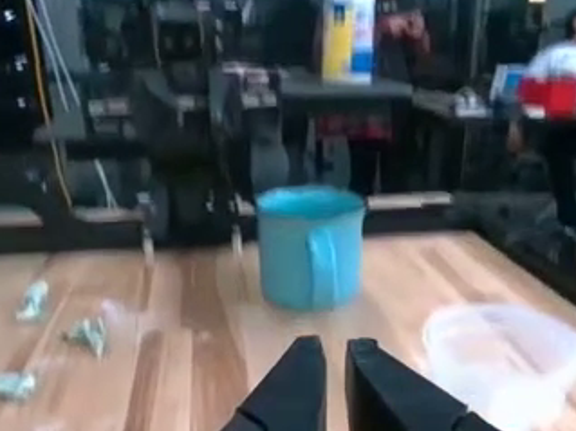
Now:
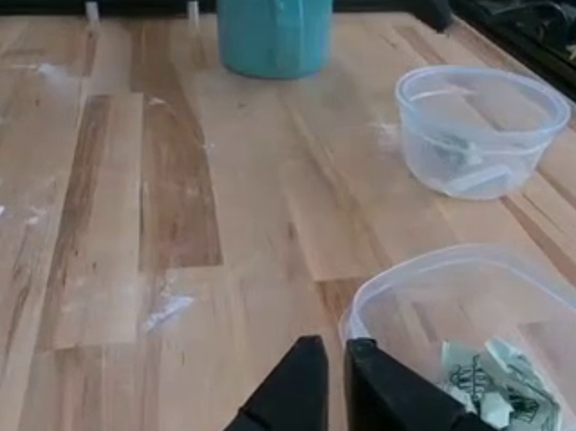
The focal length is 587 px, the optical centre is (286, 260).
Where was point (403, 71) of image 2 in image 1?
[431, 304]
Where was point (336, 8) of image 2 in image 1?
[365, 237]
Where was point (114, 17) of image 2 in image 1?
[167, 249]
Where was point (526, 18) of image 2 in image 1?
[540, 241]
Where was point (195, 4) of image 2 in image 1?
[239, 236]
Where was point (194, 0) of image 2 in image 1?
[237, 233]
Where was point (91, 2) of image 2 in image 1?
[147, 239]
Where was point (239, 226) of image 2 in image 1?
out of view
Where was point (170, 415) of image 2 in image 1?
out of view
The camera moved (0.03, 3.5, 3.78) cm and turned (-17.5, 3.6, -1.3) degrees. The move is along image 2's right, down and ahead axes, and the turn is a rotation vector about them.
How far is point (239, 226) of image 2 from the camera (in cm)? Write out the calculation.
Match in image 1: out of view, so can't triangulate
Depth ≈ 33.6 cm
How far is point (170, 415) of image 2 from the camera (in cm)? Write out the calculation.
Match in image 1: out of view, so can't triangulate
Depth ≈ 23.1 cm
